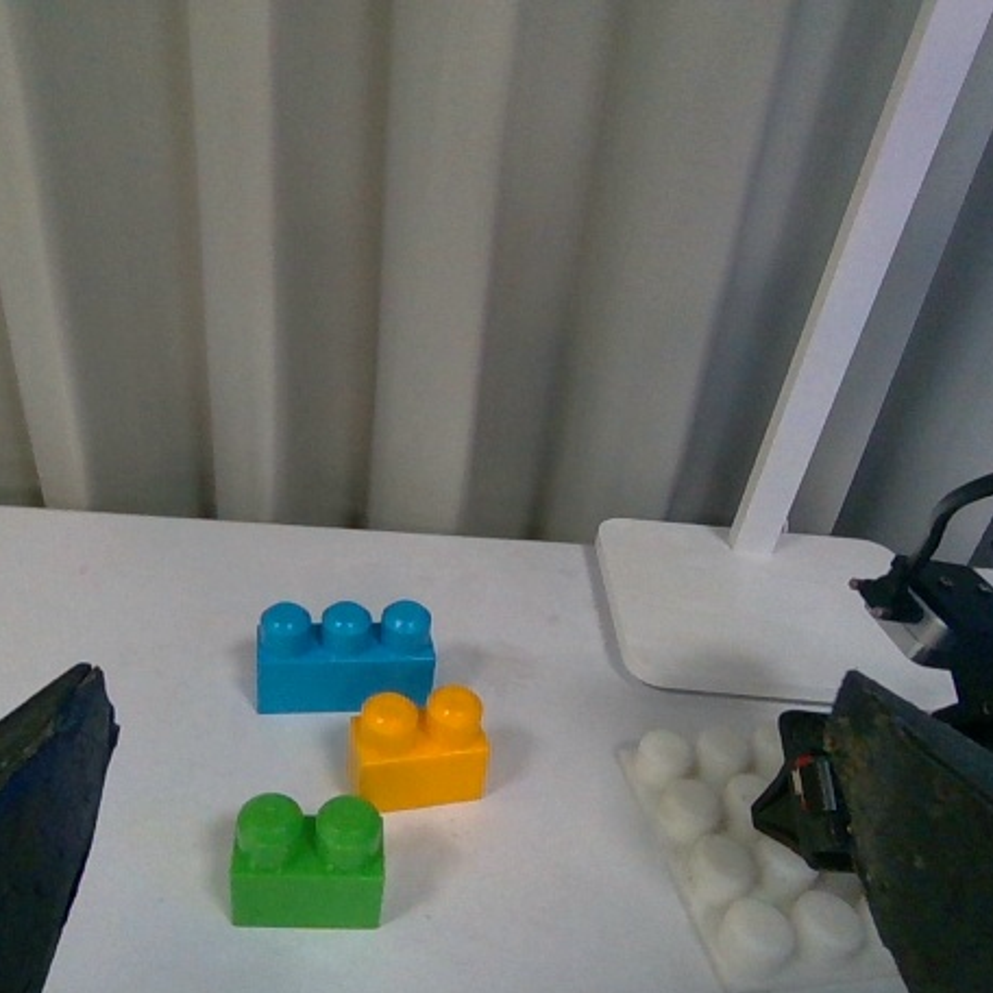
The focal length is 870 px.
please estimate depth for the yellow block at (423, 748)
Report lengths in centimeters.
Approximately 41.6 cm.
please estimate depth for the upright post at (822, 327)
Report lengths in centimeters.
Approximately 51.1 cm.
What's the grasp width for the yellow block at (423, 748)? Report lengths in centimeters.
Approximately 6.8 cm.
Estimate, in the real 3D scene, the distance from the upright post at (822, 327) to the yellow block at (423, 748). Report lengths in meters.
Approximately 0.343 m.
